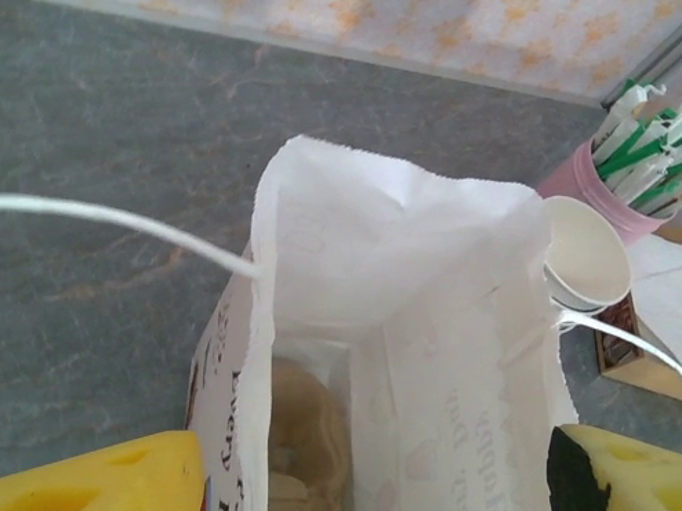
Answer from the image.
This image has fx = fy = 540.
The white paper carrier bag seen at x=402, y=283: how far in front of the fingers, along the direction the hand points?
188 mm

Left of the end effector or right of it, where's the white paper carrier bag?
right

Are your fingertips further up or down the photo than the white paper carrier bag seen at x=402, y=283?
down

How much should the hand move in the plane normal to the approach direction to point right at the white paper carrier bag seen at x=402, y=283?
16 mm to the right, 70 mm down

